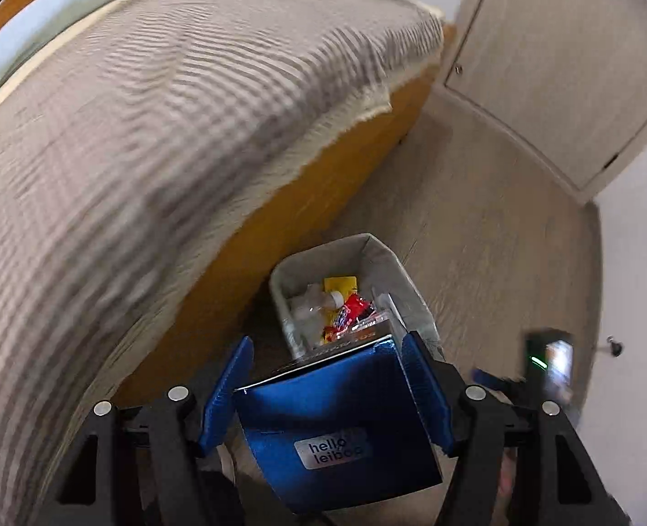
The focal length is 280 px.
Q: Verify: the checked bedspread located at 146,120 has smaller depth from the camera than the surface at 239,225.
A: Yes.
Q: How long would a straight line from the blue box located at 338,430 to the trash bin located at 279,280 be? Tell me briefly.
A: My estimate is 13.8 inches.
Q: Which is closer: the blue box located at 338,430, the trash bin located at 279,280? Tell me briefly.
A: That would be the blue box.
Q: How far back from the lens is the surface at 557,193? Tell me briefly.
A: 35.2 inches or so.
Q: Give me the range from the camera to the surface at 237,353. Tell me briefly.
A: Estimated at 3.7 inches.
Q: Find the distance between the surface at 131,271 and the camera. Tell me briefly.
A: The surface at 131,271 sits about 5.7 inches away.
